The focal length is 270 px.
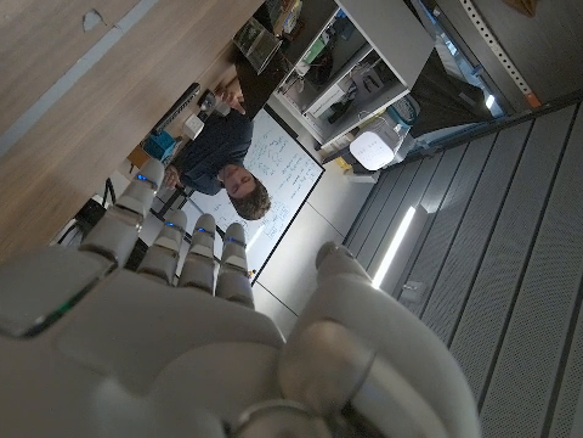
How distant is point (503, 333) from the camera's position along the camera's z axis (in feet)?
4.61

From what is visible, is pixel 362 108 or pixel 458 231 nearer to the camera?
pixel 458 231

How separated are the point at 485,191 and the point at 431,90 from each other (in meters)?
0.83

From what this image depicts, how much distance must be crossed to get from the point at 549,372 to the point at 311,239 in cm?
167.2

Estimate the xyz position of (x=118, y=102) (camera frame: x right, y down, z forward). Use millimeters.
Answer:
(-209, -129, 297)

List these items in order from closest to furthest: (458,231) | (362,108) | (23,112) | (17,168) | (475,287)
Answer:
1. (23,112)
2. (17,168)
3. (475,287)
4. (458,231)
5. (362,108)

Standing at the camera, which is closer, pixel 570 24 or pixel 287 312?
pixel 570 24

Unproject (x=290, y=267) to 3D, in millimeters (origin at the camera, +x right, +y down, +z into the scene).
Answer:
(-25, 412, 2507)

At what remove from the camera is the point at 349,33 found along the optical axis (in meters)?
2.01

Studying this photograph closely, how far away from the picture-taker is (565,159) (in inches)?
70.06

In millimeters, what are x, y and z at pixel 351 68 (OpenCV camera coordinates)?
(396, -965, 1995)

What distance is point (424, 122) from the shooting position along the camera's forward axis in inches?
97.78

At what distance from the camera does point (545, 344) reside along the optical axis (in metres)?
1.27

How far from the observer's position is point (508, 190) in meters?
1.92

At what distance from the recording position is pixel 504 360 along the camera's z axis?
52.42 inches

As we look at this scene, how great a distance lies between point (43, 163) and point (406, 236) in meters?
2.16

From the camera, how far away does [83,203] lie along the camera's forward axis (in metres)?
0.39

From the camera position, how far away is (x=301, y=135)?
8.342 ft

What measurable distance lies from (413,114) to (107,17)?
2.47 m

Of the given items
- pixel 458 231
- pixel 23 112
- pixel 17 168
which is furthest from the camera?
pixel 458 231

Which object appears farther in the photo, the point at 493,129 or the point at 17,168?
the point at 493,129

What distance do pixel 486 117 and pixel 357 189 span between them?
3.523ft

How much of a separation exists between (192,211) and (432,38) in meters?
2.00
